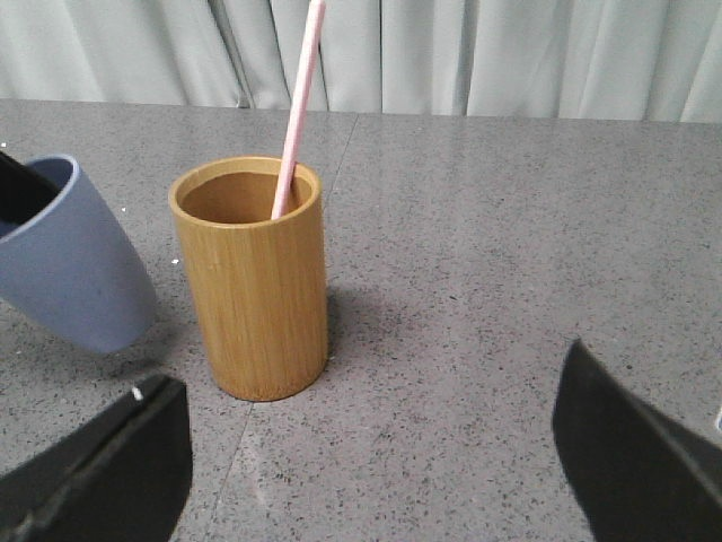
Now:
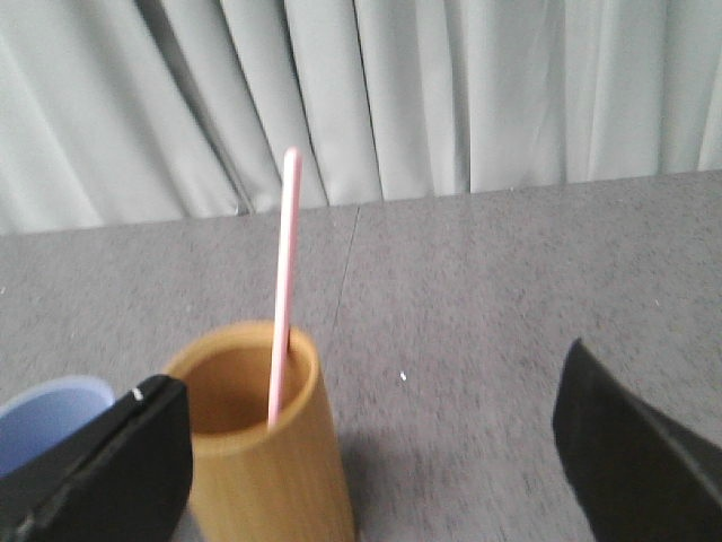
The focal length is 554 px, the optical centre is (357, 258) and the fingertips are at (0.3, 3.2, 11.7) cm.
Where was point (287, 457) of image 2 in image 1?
[285, 249]
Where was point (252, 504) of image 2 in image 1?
[249, 284]
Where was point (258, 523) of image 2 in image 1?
[253, 306]
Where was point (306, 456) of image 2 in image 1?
[300, 256]
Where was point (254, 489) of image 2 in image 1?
[253, 270]
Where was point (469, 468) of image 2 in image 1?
[432, 320]
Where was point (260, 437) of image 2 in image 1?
[264, 223]
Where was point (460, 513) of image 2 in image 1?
[420, 349]
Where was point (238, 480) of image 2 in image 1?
[241, 256]
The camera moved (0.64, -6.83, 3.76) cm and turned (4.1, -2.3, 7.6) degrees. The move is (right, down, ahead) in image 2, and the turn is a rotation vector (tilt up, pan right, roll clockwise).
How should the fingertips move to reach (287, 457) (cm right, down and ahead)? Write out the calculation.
In image 1: (285, 249)
Lens distortion: small
Without the rotation = (285, 249) rotated by (-4.1, 2.3, -7.6) degrees = (309, 297)
Parallax in y = 297 - 457 = -160 px
Pixels from centre = 297 - 258 = 39 px
Depth = (focal length * move down - pixels from centre * move ahead) / parallax = (554 * (-6.83) - 39 * 3.76) / (-160) = (-3783.82 - 146.64) / (-160) = -3930.46 / (-160) = 24.6 cm
Right of the camera = (x - centre x) * depth / focal length = (287 - 357) * 24.6 / 554 = -3.1 cm
Down from the camera = (y - centre y) * depth / focal length = (457 - 258) * 24.6 / 554 = 8.8 cm
From the fingertips = (right, down, depth) - fingertips = (-3.1, 8.8, 24.6) - (0.3, 3.2, 11.7) = (-3.4, 5.6, 12.9) cm
Between the fingers? no
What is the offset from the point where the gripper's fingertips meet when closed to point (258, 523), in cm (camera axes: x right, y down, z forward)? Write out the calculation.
In image 1: (253, 306)
Lens distortion: small
Without the rotation = (253, 306) rotated by (-4.1, 2.3, -7.6) degrees = (285, 358)
Parallax in y = 358 - 523 = -165 px
Pixels from centre = 358 - 258 = 100 px
Depth = (focal length * move down - pixels from centre * move ahead) / parallax = (554 * (-6.83) - 100 * 3.76) / (-165) = (-3783.82 - 376) / (-165) = -4159.82 / (-165) = 25.2 cm
Right of the camera ~ -4.4 cm
Down from the camera ~ 11.9 cm
From the fingertips = (right, down, depth) - fingertips = (-4.4, 11.9, 25.2) - (0.3, 3.2, 11.7) = (-4.7, 8.7, 13.5) cm
Between the fingers? no
